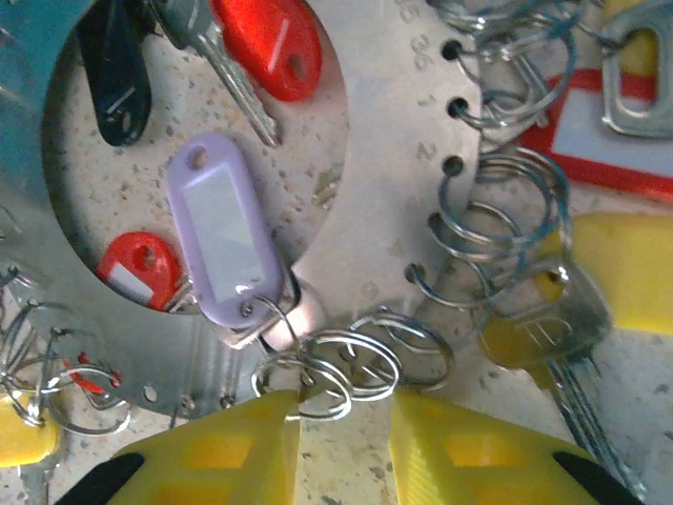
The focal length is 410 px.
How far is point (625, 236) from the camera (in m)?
0.077
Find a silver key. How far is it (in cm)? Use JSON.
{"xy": [187, 21], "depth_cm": 10.1}
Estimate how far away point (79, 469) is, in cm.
12.0
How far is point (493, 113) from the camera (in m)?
0.083
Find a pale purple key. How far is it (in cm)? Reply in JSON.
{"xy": [232, 258], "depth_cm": 9.7}
